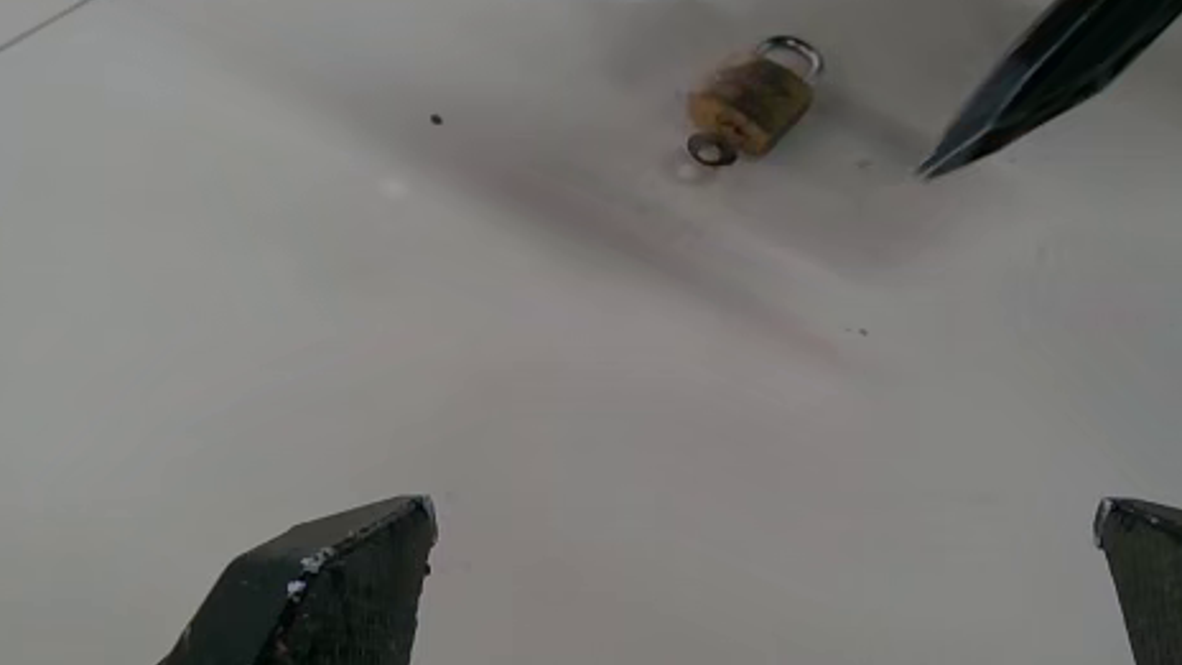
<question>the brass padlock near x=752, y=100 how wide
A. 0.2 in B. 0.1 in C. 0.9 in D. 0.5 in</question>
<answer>C. 0.9 in</answer>
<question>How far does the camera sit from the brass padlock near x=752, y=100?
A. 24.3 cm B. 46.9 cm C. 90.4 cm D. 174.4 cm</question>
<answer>A. 24.3 cm</answer>
